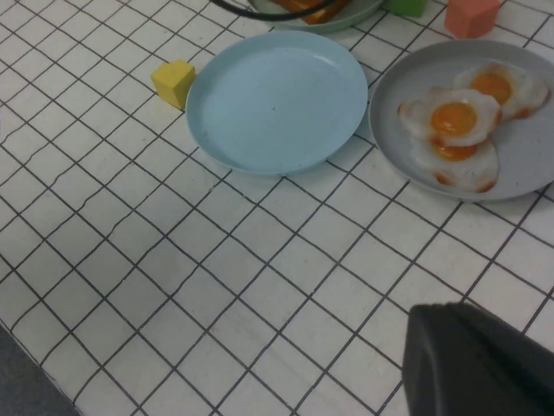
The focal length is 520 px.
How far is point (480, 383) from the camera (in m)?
0.09
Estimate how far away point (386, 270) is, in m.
0.45
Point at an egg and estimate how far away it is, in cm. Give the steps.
Position in the image: (520, 91)
Edge pixels: (474, 68), (536, 109)
Size in pixels = √((536 - 474)² + (109 - 68)²) = 74 px
True size ≈ 7.1 cm
Distance from the camera = focal length × true size / size in pixels = 520 × 7.1 / 74 = 49.9 cm
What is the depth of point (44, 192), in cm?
55.7
